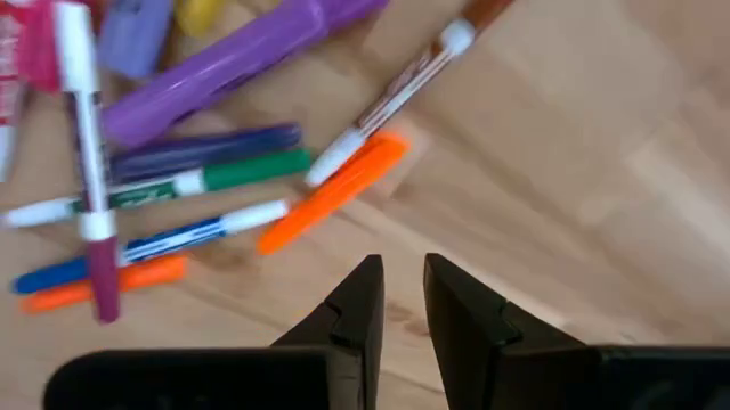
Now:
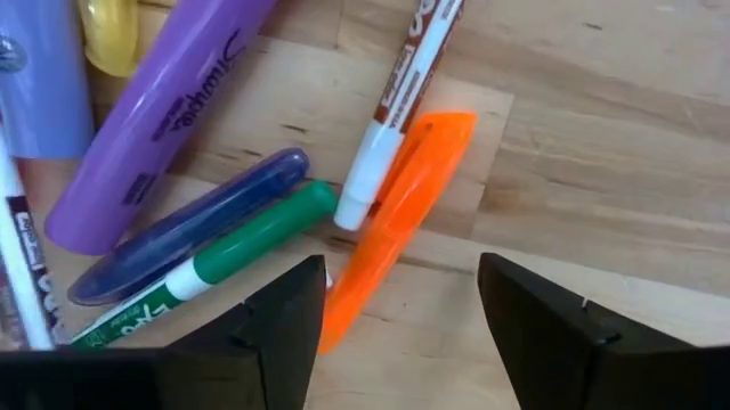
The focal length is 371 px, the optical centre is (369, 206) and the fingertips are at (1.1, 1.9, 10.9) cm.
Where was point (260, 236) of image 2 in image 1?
[252, 171]
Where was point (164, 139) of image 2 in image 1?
[215, 95]
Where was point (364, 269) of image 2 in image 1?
[311, 212]
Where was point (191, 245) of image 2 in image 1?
[202, 162]
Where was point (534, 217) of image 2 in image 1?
[420, 209]
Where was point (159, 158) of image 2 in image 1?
[208, 103]
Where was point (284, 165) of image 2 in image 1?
[285, 133]
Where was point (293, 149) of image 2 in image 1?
[295, 123]
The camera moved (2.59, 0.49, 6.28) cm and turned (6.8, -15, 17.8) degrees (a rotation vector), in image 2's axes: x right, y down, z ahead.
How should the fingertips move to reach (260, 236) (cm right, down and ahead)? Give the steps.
Same point in image 1: (252, 171)
Lens distortion: small
With the camera's turn undone = (252, 171) rotated by (-6.8, 15, -17.8) degrees = (353, 236)
Parallax in x = 353 - 260 = 93 px
Pixels from centre = 353 - 369 = -16 px
Depth = (focal length * move right - pixels from centre * move ahead) / parallax = (371 * 2.59 - (-16) * 6.28) / 93 = (960.89 - (-100.48)) / 93 = 1061.37 / 93 = 11.4 cm
Right of the camera = (x - centre x) * depth / focal length = (260 - 369) * 11.4 / 371 = -3.3 cm
Down from the camera = (y - centre y) * depth / focal length = (236 - 206) * 11.4 / 371 = 0.9 cm
From the fingertips = (right, down, depth) - fingertips = (-3.3, 0.9, 11.4) - (1.1, 1.9, 10.9) = (-4.4, -1.0, 0.5) cm
Between the fingers? maybe
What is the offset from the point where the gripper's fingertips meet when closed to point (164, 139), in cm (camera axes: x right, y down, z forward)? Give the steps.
Same point in image 1: (215, 95)
Lens distortion: small
With the camera's turn undone = (215, 95) rotated by (-6.8, 15, -17.8) degrees = (304, 180)
Parallax in x = 304 - 164 = 140 px
Pixels from centre = 304 - 369 = -65 px
Depth = (focal length * move right - pixels from centre * move ahead) / parallax = (371 * 2.59 - (-65) * 6.28) / 140 = (960.89 - (-408.2)) / 140 = 1369.09 / 140 = 9.8 cm
Right of the camera = (x - centre x) * depth / focal length = (164 - 369) * 9.8 / 371 = -5.4 cm
Down from the camera = (y - centre y) * depth / focal length = (139 - 206) * 9.8 / 371 = -1.8 cm
From the fingertips = (right, down, depth) - fingertips = (-5.4, -1.8, 9.8) - (1.1, 1.9, 10.9) = (-6.5, -3.7, -1.1) cm
Between the fingers? no
